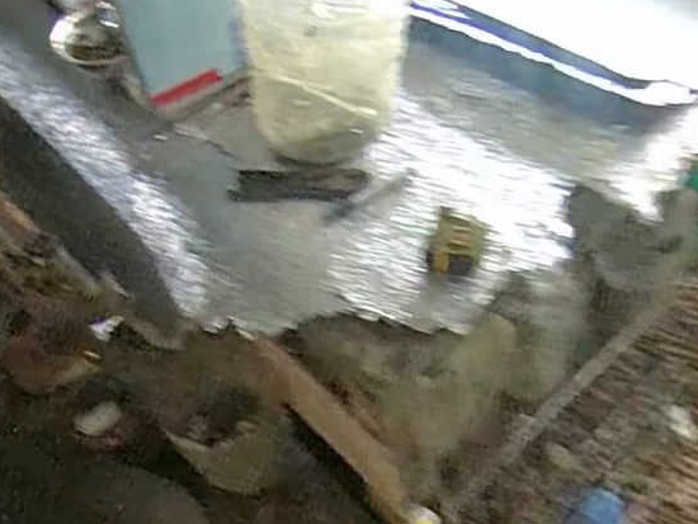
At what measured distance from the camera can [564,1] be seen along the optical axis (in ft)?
4.083

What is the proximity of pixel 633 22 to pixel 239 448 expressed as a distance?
965mm

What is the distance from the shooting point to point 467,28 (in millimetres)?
1038

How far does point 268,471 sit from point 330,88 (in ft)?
2.107

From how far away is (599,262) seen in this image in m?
1.353

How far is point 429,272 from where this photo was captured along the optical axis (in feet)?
2.712

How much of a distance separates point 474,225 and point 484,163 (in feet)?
0.417

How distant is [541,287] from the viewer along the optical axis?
1246 mm

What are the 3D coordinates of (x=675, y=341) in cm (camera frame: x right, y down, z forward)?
(78.4, 19.1, 175.5)

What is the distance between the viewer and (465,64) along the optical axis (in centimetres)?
101.3

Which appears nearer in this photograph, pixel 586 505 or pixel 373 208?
pixel 373 208

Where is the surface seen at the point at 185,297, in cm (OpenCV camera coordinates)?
(-19.6, 4.2, 86.9)

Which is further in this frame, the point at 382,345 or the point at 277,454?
the point at 277,454

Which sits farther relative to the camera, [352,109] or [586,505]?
[586,505]

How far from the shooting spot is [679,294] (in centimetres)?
182.1

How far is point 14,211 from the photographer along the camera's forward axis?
0.945 metres

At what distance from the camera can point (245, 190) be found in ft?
3.009

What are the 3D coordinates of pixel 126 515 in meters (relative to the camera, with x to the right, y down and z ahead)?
(-0.358, 0.408, 1.177)

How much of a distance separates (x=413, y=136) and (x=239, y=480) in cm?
61.8

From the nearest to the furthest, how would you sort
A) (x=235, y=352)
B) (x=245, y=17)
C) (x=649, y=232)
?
(x=245, y=17)
(x=235, y=352)
(x=649, y=232)

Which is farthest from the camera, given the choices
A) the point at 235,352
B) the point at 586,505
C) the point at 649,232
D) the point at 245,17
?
the point at 586,505

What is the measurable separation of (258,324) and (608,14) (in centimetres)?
84.2

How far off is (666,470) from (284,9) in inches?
52.08
